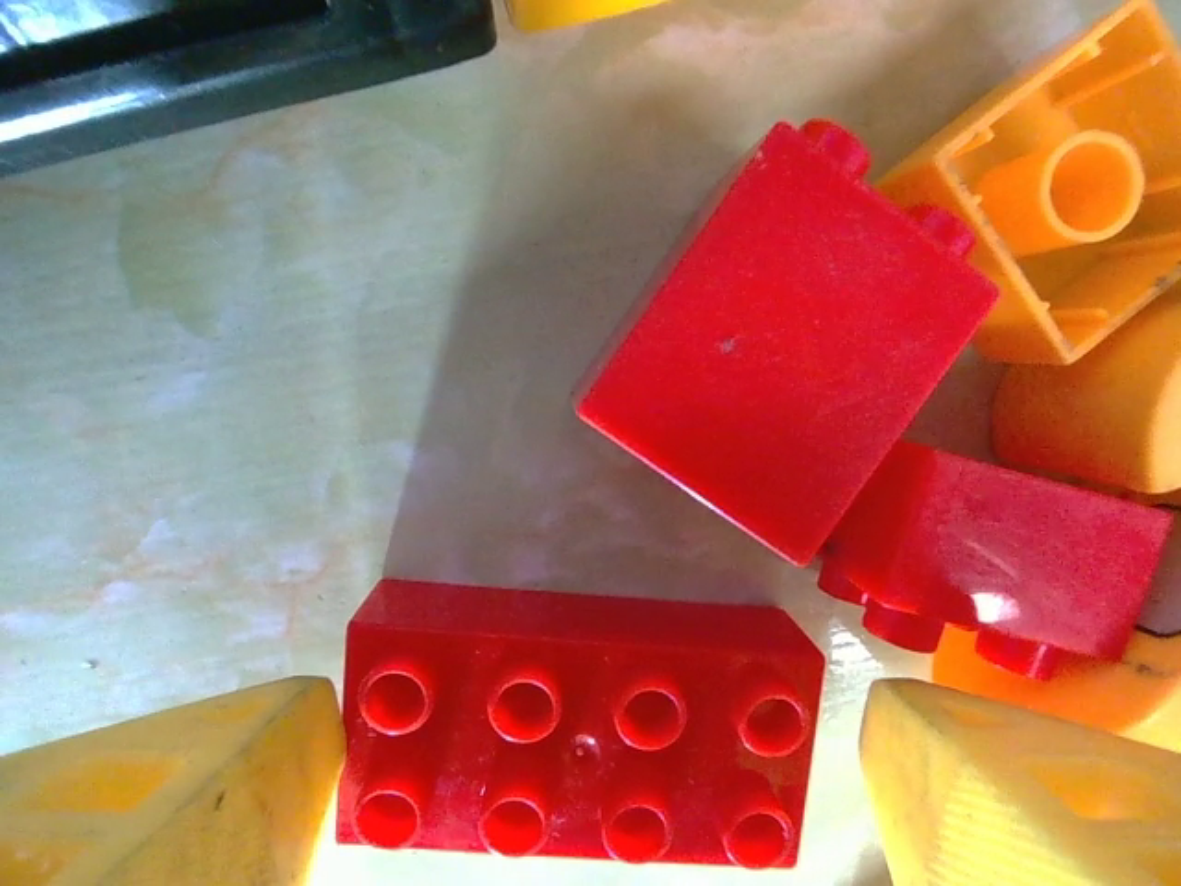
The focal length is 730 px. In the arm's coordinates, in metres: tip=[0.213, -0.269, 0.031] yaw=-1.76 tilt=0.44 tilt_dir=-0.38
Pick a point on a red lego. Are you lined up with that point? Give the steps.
Red lego: pixel (582, 711)
Going straight down, the gripper lands at: (598, 669)
Gap right in the picture ≈ -0.002 m
Gap up in the picture ≈ -0.004 m
Picture right, in the arm's axes = (cos(yaw), sin(yaw)) = (cos(-1.76), sin(-1.76)) = (-0.188, -0.982)
Picture up, in the arm's axes = (-sin(yaw), cos(yaw)) = (0.982, -0.188)
Move = gap right * picture right + gap up * picture up = -0.002 * (-0.188, -0.982) + (-0.004) * (0.982, -0.188) = (-0.004, 0.003) m
Goal = tip + move = (0.213, -0.269) + (-0.004, 0.003) = (0.209, -0.266) m
Distance to move = sqrt((-0.004)^2 + 0.003^2) = 0.005 m
Lined up (within 0.02 m)? 0.005 < 0.02, so yes
